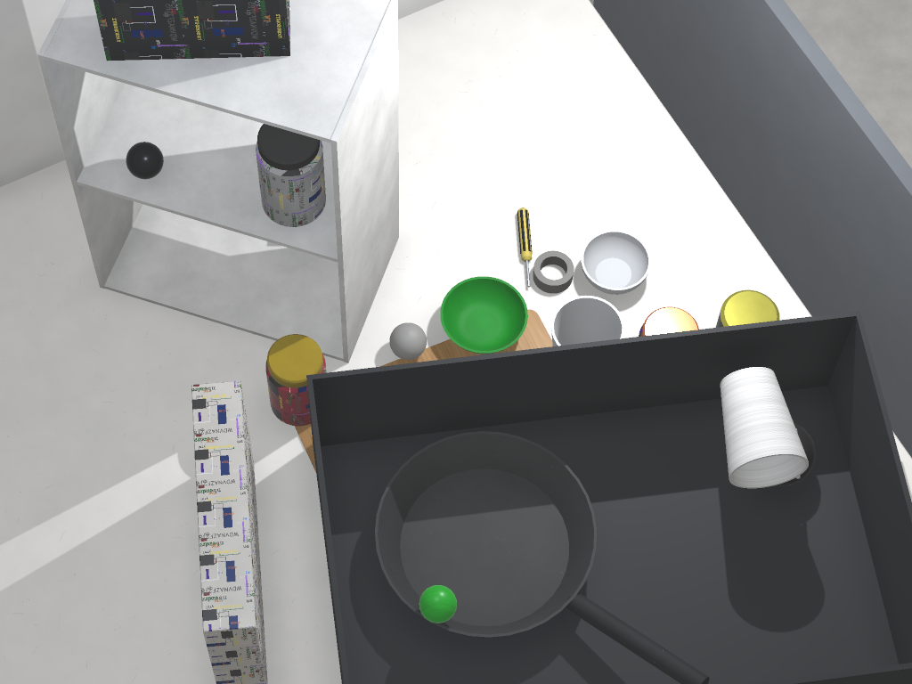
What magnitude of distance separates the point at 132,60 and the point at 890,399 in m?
1.050

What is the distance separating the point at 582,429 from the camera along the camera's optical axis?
90.53 inches

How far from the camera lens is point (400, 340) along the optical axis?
2307 millimetres

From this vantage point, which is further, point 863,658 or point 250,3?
point 863,658

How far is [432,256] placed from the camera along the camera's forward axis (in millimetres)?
2408

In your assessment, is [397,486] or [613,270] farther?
[613,270]

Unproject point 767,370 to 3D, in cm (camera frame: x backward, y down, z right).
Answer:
(-219.1, 3.0, 33.6)

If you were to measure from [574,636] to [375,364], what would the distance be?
39.7cm

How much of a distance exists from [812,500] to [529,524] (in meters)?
0.319

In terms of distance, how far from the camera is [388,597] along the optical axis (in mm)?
2200

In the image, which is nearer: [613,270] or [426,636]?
[426,636]

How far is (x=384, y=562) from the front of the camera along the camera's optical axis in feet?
7.132

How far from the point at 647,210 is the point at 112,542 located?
29.44 inches

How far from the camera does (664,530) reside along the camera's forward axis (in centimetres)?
224.4

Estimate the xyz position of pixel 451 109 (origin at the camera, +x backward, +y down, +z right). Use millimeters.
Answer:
(-2508, -288, -6)

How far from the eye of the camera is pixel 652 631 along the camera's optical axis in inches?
86.14

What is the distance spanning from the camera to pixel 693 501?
7.417 ft
